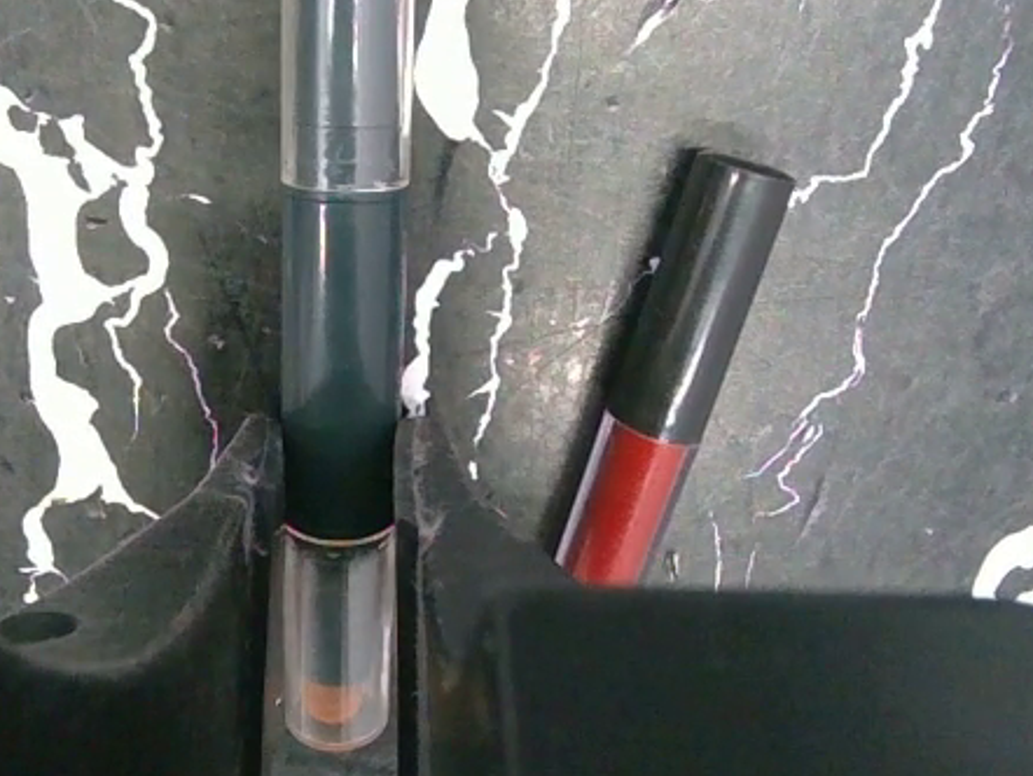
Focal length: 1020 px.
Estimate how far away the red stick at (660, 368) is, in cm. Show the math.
Actual span ≈ 1.4 cm
Edge pixels: (624, 355), (718, 390)
Apparent span = √((718 - 624)² + (390 - 355)²) = 100 px
Depth = focal length × actual span / apparent span = 1020 × 1.4 / 100 = 14.3 cm
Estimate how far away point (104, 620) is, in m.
0.074
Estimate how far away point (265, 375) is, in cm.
14.9
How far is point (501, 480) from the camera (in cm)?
15.5
